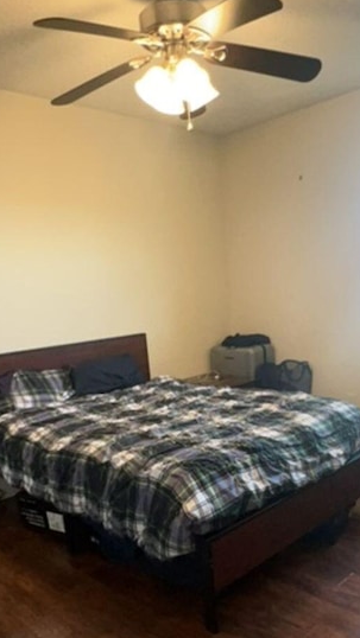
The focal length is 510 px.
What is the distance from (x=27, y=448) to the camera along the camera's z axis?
8.86ft

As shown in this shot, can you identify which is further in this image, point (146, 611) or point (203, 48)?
point (203, 48)

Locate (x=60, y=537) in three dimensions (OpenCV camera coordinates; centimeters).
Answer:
(-68, 125, 275)

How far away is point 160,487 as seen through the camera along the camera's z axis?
193 centimetres

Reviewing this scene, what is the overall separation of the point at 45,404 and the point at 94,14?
211 cm

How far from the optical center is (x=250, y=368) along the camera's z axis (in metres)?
4.48

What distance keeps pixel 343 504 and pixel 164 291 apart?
2577mm

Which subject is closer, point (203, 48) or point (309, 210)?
point (203, 48)

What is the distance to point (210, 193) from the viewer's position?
194 inches

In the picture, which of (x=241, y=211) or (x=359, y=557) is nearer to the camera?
(x=359, y=557)

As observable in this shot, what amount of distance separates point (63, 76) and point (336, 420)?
2615 millimetres

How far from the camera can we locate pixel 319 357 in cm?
435

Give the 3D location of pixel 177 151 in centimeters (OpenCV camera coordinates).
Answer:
(0, -133, 467)

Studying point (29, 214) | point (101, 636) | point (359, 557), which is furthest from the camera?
point (29, 214)

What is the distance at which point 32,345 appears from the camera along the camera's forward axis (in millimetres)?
3707

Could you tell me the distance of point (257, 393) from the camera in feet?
10.6

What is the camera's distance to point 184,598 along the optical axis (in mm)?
2047

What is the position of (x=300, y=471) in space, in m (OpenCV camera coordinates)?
(0.55, 0.71, 2.20)

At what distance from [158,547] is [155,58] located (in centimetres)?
201

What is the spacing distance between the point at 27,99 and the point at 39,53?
67 centimetres

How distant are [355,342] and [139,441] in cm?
238

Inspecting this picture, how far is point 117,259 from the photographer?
4.20m

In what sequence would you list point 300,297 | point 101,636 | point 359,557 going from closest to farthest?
point 101,636, point 359,557, point 300,297
